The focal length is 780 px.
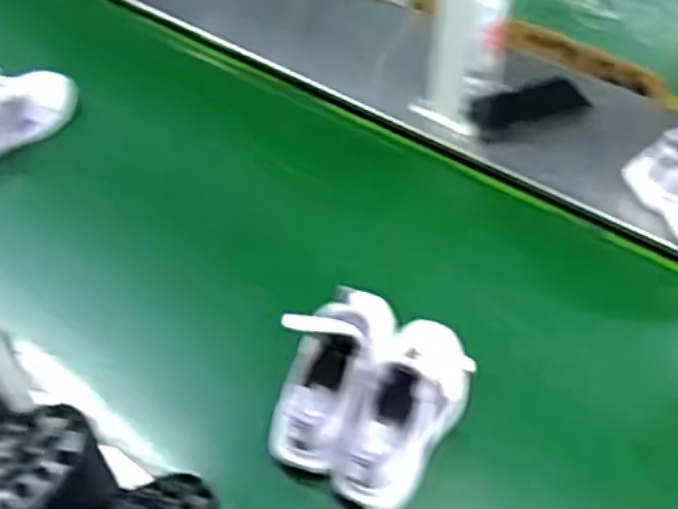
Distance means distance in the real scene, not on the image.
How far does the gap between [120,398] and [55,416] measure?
672 mm

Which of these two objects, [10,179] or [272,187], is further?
[272,187]

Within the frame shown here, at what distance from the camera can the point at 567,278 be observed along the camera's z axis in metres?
1.147

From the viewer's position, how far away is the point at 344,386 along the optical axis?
0.760 meters

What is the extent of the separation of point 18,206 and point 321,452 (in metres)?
0.640

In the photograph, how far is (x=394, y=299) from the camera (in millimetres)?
1233

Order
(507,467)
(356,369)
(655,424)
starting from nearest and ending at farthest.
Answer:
1. (356,369)
2. (655,424)
3. (507,467)

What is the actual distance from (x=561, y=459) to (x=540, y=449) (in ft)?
0.113

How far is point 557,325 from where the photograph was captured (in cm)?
115.1

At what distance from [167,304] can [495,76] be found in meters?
0.599

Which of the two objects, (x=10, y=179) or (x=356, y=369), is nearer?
(x=356, y=369)

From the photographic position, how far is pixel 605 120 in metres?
1.075

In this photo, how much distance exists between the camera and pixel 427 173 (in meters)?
1.215

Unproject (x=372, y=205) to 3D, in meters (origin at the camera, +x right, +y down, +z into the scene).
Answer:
(0.054, -0.077, 1.232)

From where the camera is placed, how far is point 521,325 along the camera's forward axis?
117.7cm

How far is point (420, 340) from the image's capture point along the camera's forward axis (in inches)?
32.77

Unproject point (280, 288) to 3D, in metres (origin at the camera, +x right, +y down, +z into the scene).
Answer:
(-0.093, 0.054, 1.247)

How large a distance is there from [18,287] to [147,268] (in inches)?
7.30

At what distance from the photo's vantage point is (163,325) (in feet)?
4.021

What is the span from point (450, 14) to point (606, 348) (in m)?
0.516

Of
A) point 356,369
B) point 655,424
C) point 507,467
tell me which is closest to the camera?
point 356,369

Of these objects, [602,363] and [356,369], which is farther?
[602,363]

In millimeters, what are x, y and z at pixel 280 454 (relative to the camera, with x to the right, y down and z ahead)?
(-57, 194, 759)
